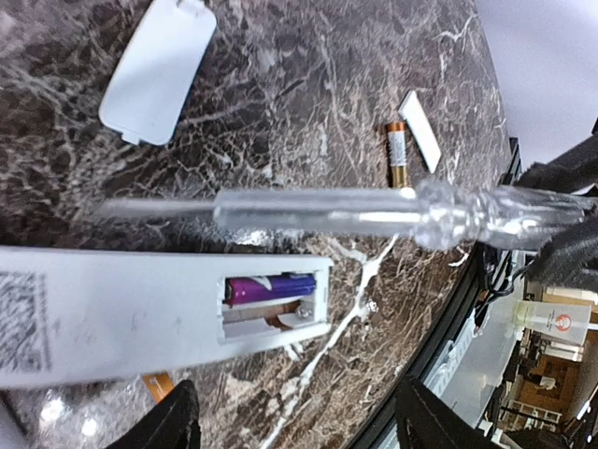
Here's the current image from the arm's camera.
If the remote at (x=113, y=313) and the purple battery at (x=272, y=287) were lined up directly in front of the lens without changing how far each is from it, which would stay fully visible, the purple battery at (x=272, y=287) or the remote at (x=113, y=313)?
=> The remote
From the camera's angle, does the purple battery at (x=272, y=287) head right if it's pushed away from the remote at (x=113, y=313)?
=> Yes
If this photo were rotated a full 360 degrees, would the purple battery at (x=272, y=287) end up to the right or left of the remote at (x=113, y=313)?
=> Right
